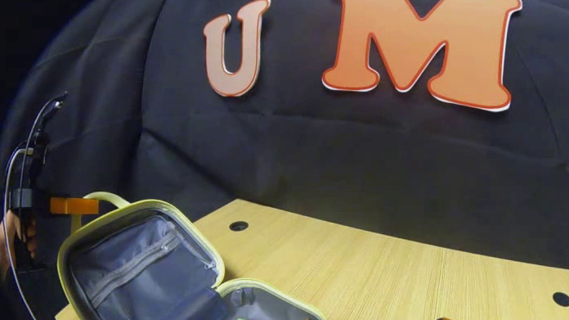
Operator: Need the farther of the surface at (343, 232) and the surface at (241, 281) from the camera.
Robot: The surface at (343, 232)
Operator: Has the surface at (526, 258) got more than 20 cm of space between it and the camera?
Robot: Yes
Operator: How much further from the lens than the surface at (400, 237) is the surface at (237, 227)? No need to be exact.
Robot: 15 cm
